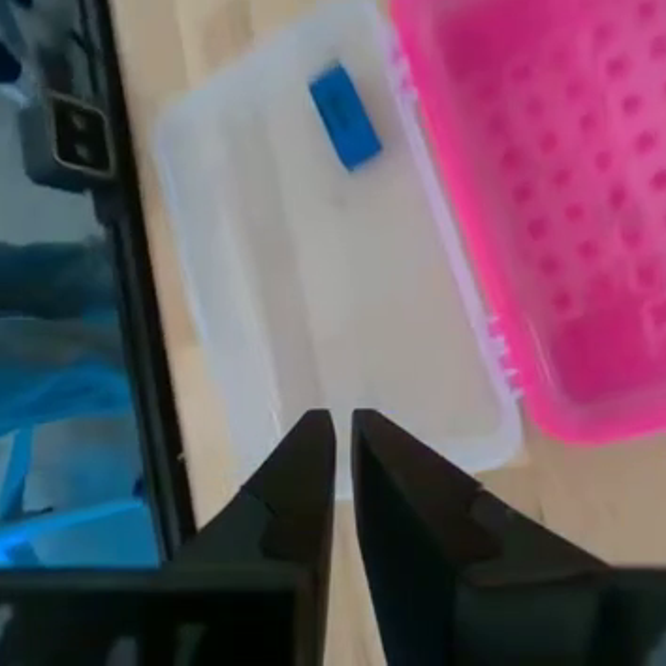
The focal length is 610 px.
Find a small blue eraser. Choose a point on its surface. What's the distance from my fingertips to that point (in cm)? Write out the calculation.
Where the fingertips would meet: pixel (348, 428), depth ≈ 10.9 cm
Small blue eraser: pixel (333, 91), depth ≈ 30.2 cm
Forward = object depth - fingertip depth = 30.2 - 10.9 = 19.3 cm
Right of the fingertips ≈ 1.2 cm
Down from the fingertips ≈ -13.5 cm
Total distance = sqrt(forward^2 + right^2 + down^2) = sqrt(19.3^2 + 1.2^2 + (-13.5)^2) = 23.6 cm
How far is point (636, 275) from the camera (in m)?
0.251
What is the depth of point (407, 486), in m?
0.073
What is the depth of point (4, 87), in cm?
126.3
